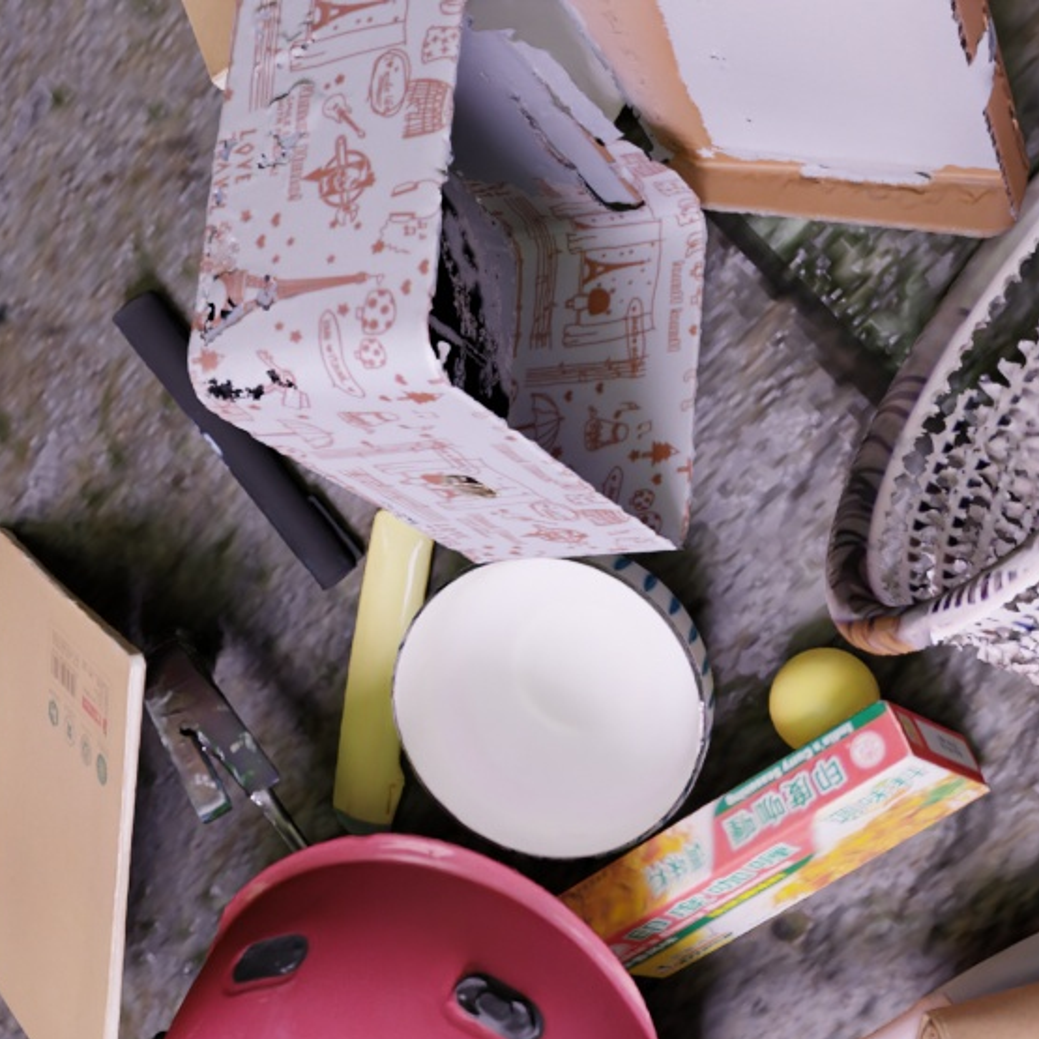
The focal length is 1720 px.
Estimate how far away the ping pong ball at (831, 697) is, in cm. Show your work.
Edges: (772, 724), (867, 667)
Physical size across the line of sight ≈ 4.1 cm
Size in pixels = √((867 − 772)² + (724 − 667)²) = 111 px
Distance = focal length × physical size / size in pixels = 1720 × 4.1 / 111 = 63.5 cm
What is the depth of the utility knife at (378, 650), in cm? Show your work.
Edges: (402, 520), (363, 831)
Physical size across the line of sight ≈ 12.2 cm
Size in pixels = √((402 − 363)² + (831 − 520)²) = 313 px
Distance = focal length × physical size / size in pixels = 1720 × 12.2 / 313 = 67.0 cm
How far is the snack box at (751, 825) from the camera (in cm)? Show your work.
Edges: (606, 942), (960, 735)
Physical size across the line of sight ≈ 15.1 cm
Size in pixels = √((960 − 606)² + (942 − 735)²) = 410 px
Distance = focal length × physical size / size in pixels = 1720 × 15.1 / 410 = 63.3 cm
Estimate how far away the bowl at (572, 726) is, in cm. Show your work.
Edges: (392, 708), (710, 708)
Physical size across the line of sight ≈ 11.8 cm
Size in pixels = 710 − 392 = 318 px
Distance = focal length × physical size / size in pixels = 1720 × 11.8 / 318 = 63.8 cm
